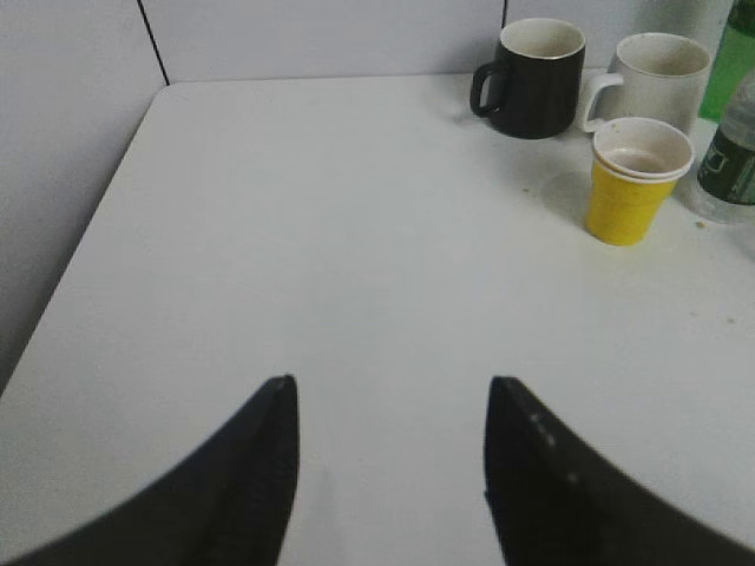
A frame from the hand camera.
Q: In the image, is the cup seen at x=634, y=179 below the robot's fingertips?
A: No.
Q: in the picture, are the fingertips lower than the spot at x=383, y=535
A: No.
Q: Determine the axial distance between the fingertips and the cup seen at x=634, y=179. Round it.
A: 32 cm more.
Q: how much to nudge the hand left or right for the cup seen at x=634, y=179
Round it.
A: 18 cm to the right to line up with the cup seen at x=634, y=179.
